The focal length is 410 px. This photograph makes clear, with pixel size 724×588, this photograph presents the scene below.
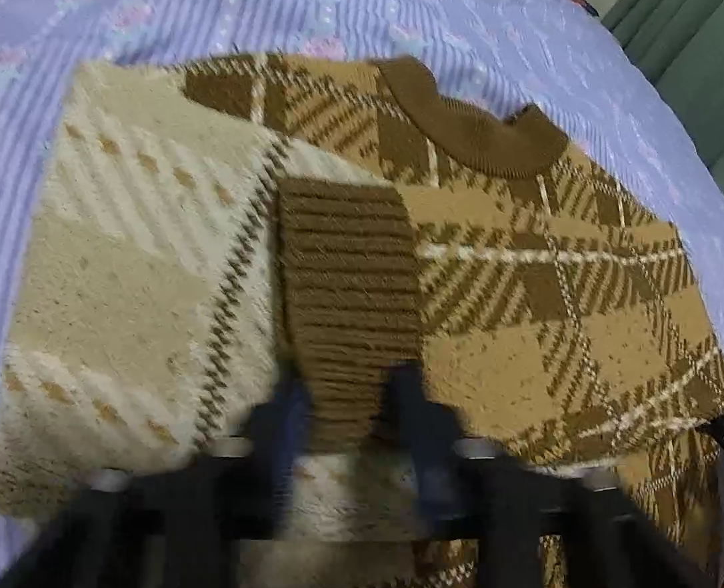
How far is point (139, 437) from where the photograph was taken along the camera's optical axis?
0.287ft

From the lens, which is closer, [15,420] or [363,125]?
[15,420]

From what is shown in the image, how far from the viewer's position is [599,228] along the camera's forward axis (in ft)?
0.715

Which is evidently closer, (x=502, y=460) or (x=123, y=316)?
(x=502, y=460)

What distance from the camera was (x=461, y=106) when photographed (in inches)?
8.24

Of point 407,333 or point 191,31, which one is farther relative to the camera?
point 191,31

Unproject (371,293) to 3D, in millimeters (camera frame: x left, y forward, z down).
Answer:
(-3, 126, 0)

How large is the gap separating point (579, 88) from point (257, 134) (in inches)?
14.15

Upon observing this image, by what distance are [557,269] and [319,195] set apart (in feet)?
0.380

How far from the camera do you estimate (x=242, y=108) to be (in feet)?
0.475

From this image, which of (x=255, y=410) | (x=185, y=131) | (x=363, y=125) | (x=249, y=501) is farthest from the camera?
(x=363, y=125)

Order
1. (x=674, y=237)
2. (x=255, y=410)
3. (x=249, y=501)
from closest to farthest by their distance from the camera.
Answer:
(x=249, y=501), (x=255, y=410), (x=674, y=237)

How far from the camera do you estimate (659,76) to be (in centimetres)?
124.5

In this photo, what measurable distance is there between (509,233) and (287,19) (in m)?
0.157

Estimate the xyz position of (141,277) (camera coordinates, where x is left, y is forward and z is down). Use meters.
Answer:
(0.061, 0.103, -0.004)

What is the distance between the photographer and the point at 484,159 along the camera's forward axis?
201 mm

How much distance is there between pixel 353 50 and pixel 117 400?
7.50 inches

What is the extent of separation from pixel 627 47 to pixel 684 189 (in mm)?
1685

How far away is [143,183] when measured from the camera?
0.368ft

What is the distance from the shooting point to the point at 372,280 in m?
0.127

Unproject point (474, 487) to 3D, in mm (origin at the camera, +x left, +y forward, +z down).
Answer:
(-21, 69, 37)

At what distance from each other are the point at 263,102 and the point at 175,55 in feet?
0.170

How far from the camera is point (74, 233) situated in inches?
3.87
